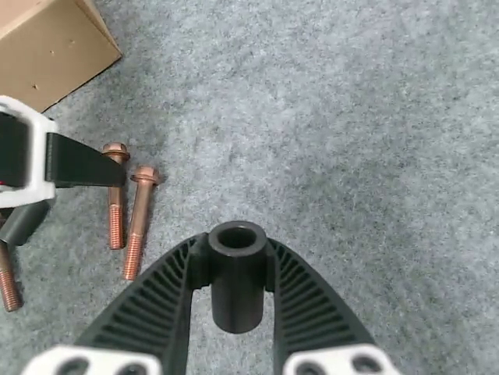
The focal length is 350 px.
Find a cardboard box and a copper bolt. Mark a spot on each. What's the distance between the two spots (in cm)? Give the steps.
Cardboard box: at (58, 43), depth ~ 25.4 cm
Copper bolt: at (146, 176), depth ~ 23.7 cm
Difference across the image ~ 11.8 cm
Depth difference = 25.4 - 23.7 = 1.7 cm
Distance = sqrt(difference across the image**2 + depth difference**2) = sqrt(11.8**2 + 1.7**2) = 11.9 cm
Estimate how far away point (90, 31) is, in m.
0.259
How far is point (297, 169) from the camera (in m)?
0.231
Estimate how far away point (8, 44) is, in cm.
23.6
